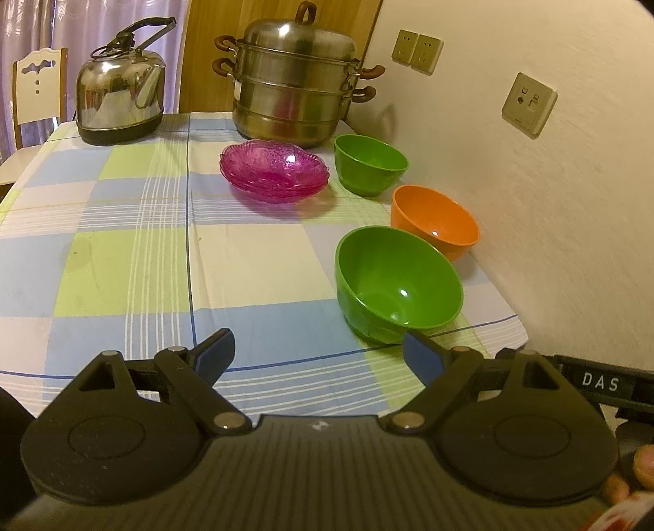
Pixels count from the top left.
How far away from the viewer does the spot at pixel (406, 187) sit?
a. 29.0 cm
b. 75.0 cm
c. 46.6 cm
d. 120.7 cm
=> c. 46.6 cm
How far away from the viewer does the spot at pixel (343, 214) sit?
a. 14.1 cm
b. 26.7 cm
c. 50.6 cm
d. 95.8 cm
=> c. 50.6 cm
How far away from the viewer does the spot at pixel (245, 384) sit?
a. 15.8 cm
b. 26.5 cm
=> b. 26.5 cm
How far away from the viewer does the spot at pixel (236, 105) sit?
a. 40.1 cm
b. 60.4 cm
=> b. 60.4 cm
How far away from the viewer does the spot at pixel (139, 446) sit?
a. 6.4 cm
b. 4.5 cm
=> b. 4.5 cm
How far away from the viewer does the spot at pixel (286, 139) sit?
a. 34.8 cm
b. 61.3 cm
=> b. 61.3 cm
